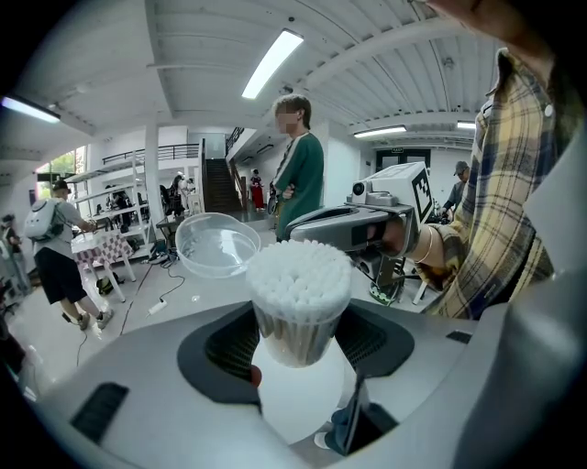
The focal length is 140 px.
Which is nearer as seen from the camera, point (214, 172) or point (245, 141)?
point (245, 141)

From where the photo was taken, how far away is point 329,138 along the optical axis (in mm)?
2964

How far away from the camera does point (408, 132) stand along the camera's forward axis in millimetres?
2493

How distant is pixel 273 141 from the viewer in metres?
4.435

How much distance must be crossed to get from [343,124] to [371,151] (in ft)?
5.859

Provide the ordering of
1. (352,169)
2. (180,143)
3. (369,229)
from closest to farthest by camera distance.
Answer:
(369,229) → (352,169) → (180,143)

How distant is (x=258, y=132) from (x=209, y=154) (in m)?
5.188

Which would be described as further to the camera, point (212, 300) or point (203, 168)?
point (203, 168)

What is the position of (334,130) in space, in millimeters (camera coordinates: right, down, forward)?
(986, -2616, 2962)

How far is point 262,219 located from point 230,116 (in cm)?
261.3

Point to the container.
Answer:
(298, 294)

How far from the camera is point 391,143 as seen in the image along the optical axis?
3.437 meters

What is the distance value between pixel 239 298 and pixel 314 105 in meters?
3.609

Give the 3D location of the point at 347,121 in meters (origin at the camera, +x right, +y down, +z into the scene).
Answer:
(1.314, -2.856, 2.823)

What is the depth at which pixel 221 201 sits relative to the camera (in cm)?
528.6

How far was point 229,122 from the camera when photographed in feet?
7.801

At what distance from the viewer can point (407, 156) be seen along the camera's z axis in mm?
3570

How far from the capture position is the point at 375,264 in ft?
0.536
